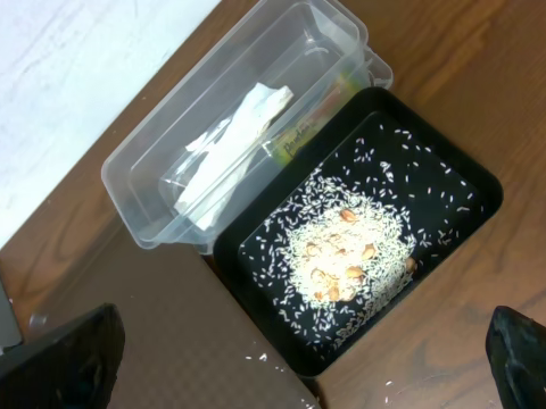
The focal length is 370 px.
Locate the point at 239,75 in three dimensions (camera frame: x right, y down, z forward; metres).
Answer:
(-0.042, -0.168, 0.483)

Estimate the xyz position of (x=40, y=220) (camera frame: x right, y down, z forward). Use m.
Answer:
(-0.379, 0.027, 0.630)

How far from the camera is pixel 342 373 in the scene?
1.254 feet

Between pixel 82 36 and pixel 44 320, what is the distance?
0.414 metres

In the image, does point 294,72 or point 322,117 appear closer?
point 322,117

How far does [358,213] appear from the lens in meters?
0.405

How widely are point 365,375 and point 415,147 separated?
247mm

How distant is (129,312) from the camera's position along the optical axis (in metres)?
0.516

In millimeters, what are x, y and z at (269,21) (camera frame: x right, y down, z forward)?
(-4, -228, 455)

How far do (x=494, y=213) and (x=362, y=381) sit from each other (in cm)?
21.5

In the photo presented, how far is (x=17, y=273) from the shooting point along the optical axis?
0.629 meters

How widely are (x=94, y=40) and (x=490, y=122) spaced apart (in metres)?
0.496

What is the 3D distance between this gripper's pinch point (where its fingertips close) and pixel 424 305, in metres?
0.311

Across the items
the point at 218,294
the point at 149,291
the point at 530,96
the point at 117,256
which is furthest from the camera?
the point at 117,256

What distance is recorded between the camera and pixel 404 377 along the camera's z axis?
35.6 centimetres

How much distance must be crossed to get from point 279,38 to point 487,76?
0.825 ft

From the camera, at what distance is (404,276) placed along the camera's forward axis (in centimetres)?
37.2

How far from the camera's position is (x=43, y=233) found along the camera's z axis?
620mm

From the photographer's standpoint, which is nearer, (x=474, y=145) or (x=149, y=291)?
(x=474, y=145)

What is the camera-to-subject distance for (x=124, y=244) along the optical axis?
54.2cm

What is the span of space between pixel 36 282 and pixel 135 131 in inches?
13.49

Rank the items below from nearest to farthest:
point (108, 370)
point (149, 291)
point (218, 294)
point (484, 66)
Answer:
point (108, 370), point (484, 66), point (218, 294), point (149, 291)

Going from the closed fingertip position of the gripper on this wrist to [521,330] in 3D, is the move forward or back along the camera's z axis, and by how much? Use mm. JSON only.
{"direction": "back", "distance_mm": 18}

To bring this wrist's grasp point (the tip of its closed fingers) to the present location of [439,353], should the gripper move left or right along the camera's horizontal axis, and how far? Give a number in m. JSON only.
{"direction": "right", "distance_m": 0.155}

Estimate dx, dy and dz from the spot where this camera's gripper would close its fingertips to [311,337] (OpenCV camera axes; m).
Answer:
(0.035, 0.112, 0.307)

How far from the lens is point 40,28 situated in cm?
45.5

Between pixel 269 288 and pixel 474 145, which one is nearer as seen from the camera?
pixel 474 145
